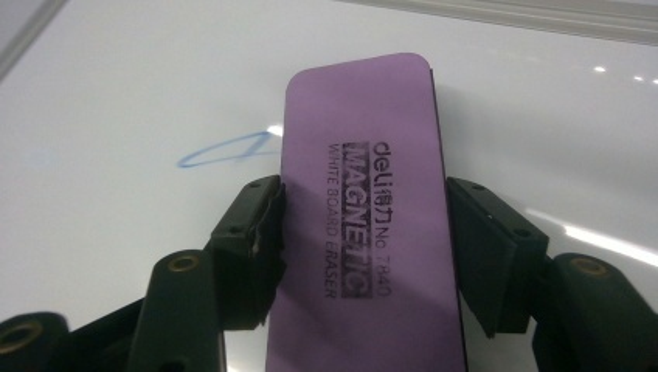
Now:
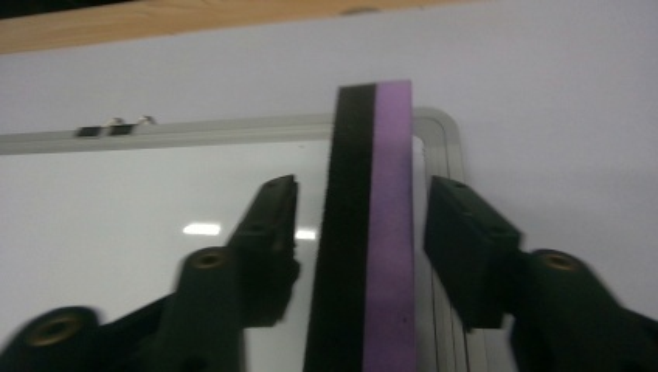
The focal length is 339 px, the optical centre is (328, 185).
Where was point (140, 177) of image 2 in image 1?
[470, 60]
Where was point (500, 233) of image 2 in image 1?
on the gripper
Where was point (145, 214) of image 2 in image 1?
[486, 114]
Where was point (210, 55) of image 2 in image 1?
out of view
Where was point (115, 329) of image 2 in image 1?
on the gripper
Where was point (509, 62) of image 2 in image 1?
out of view
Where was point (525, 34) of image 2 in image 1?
out of view
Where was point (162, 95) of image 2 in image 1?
out of view
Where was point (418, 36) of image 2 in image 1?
out of view
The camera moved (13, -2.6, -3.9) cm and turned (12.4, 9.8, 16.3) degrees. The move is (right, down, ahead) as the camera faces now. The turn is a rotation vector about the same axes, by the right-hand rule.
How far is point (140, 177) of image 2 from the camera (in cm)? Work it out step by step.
Same point in image 1: (470, 60)
Lens distortion: small
Corrected for the turn = (470, 60) rotated by (-12.4, -9.8, -16.3) degrees = (374, 118)
Disparity in x = 374 - 140 = 234 px
Pixels from centre = 374 - 328 = 46 px
Depth = (focal length × move right - pixels from centre × move ahead) / disparity = (339 × 13 - 46 × (-3.9)) / 234 = (4407 - (-179.4)) / 234 = 4586.4 / 234 = 19.6 cm
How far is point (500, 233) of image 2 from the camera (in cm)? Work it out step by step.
Same point in image 1: it moves with the camera, so can't triangulate
Estimated depth ≈ 7.1 cm
